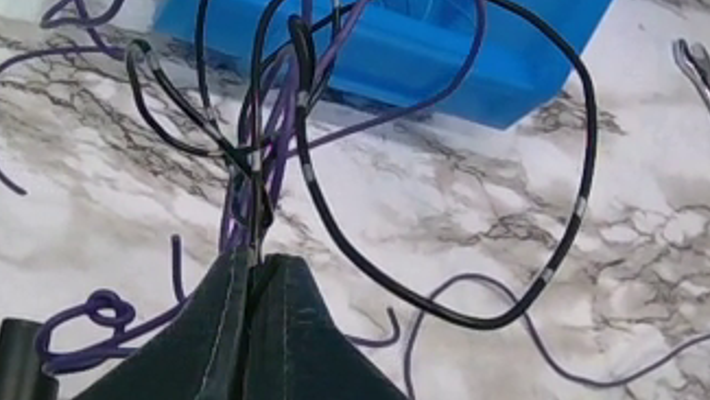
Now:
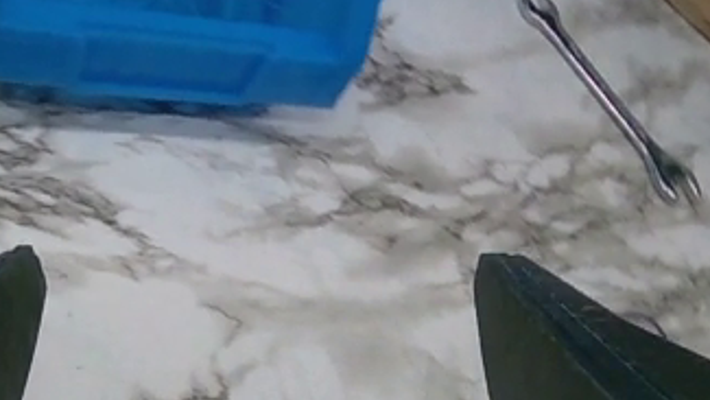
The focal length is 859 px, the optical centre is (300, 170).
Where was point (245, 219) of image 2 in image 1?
[401, 226]
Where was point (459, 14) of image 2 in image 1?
[618, 48]
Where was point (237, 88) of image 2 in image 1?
[419, 93]
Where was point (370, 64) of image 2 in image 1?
hidden
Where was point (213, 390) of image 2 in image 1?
hidden
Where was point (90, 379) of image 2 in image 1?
hidden
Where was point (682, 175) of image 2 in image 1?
out of view
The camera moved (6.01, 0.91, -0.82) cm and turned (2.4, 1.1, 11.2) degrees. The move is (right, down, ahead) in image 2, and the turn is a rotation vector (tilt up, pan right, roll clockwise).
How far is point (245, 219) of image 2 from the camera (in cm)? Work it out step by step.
Same point in image 1: (401, 226)
Lens distortion: small
Without the rotation = (401, 226) rotated by (-2.4, -1.1, -11.2) degrees = (397, 243)
Disparity in x = 397 - 245 = 152 px
Pixels from centre = 397 - 300 = 97 px
Depth = (focal length * move right - pixels from centre * move ahead) / disparity = (859 * 6.01 - 97 * (-0.82)) / 152 = (5162.59 - (-79.54)) / 152 = 5242.13 / 152 = 34.5 cm
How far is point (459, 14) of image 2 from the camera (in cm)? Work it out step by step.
Same point in image 1: (618, 48)
Lens distortion: small
Without the rotation = (618, 48) rotated by (-2.4, -1.1, -11.2) degrees = (572, 28)
Disparity in x = 572 - 459 = 113 px
Pixels from centre = 572 - 300 = 272 px
Depth = (focal length * move right - pixels from centre * move ahead) / disparity = (859 * 6.01 - 272 * (-0.82)) / 113 = (5162.59 - (-223.04)) / 113 = 5385.63 / 113 = 47.7 cm
